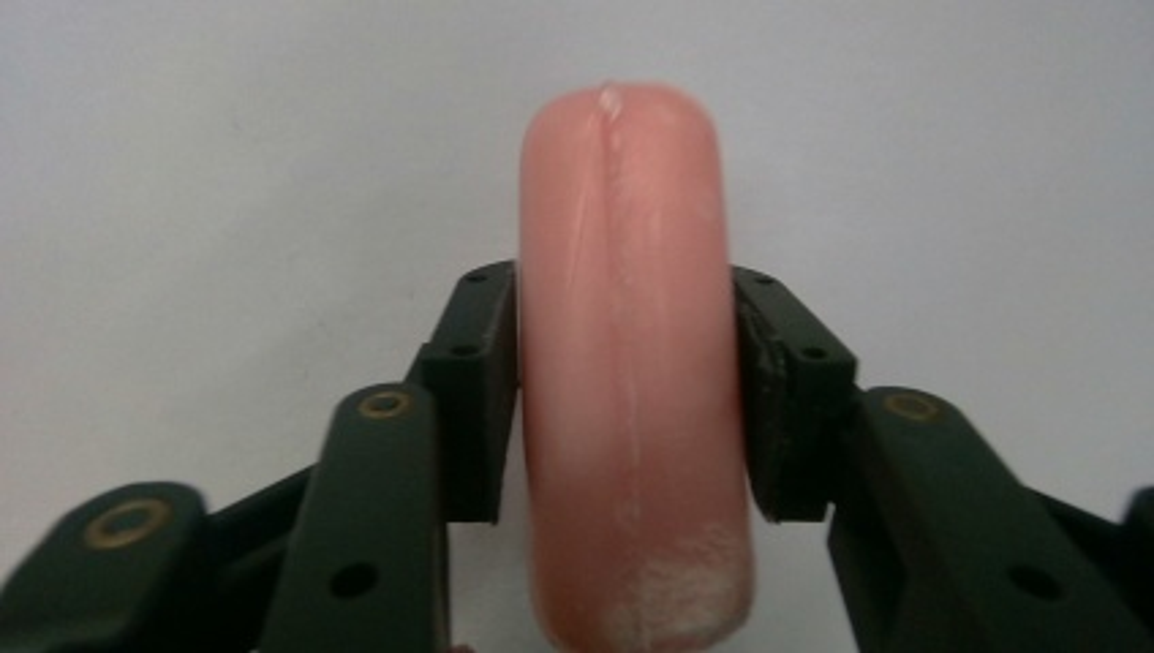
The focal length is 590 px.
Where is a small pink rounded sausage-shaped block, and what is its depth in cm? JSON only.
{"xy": [643, 559], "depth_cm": 7.4}
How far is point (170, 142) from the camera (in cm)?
13.6
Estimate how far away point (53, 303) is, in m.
0.128
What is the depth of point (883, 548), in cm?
6.7
